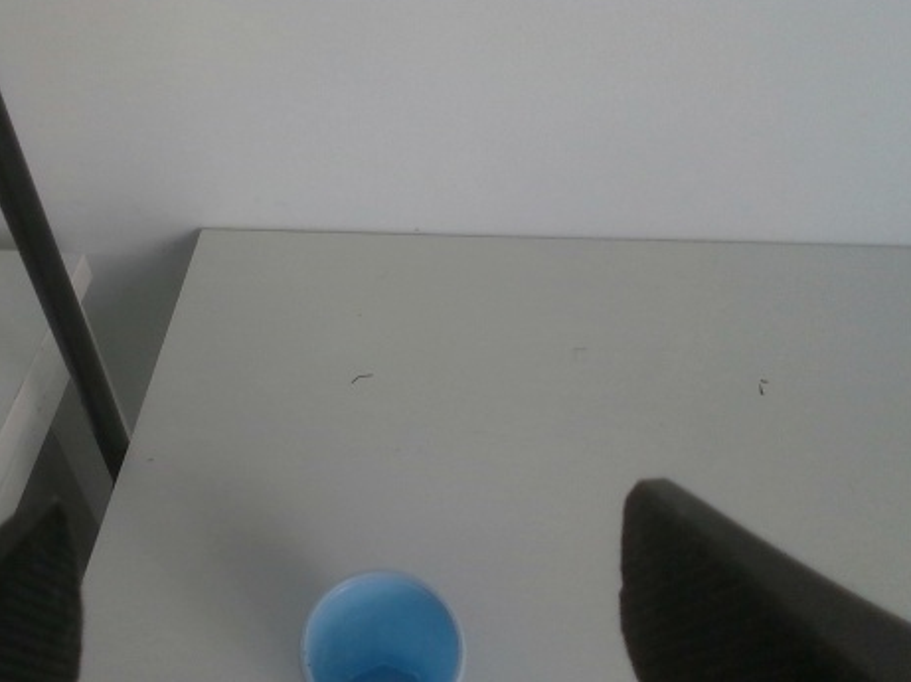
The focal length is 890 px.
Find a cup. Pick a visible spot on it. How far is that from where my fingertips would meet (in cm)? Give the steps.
Where the fingertips would meet: at (367, 545), depth ≈ 11.9 cm
Cup: at (380, 631), depth ≈ 42.6 cm
Forward = object depth − fingertip depth = 42.6 − 11.9 = 30.7 cm
Right of the fingertips ≈ 1.6 cm
Down from the fingertips ≈ 11.5 cm
Distance = √(forward² + right² + down²) = √(30.7² + 1.6² + 11.5²) = 32.8 cm
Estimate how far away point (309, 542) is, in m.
0.52
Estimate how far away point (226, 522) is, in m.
0.53
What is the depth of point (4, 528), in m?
0.10
